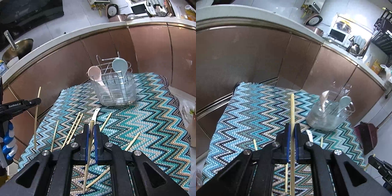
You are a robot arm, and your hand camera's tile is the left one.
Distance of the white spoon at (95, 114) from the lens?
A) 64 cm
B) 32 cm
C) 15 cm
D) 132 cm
B) 32 cm
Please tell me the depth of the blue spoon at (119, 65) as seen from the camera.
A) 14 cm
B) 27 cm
B) 27 cm
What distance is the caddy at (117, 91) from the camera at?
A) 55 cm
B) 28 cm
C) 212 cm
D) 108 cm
B) 28 cm
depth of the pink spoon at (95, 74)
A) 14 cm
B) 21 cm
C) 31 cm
C) 31 cm
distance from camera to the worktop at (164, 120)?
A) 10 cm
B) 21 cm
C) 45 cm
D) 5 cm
B) 21 cm
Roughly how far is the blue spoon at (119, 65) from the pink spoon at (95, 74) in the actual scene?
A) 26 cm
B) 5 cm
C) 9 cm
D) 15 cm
C) 9 cm
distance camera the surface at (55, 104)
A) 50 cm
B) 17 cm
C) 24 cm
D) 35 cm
A) 50 cm
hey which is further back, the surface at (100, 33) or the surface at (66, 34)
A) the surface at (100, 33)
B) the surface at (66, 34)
A) the surface at (100, 33)
